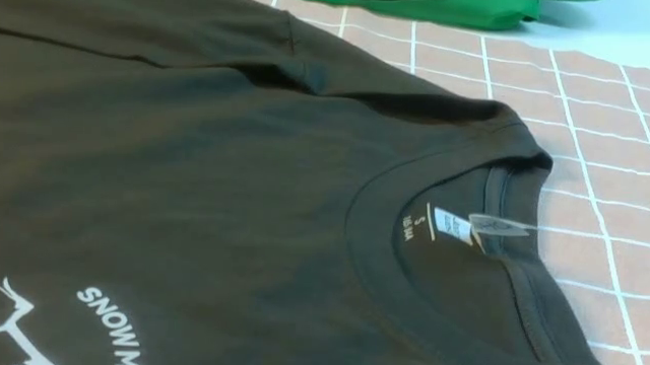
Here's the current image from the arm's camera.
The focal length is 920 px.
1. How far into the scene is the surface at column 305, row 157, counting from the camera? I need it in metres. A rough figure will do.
Approximately 0.46 metres.
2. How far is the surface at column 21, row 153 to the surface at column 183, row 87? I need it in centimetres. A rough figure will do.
About 11 centimetres apart.
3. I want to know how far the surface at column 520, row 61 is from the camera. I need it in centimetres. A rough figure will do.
That's 62 centimetres.
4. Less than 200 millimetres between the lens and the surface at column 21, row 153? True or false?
false
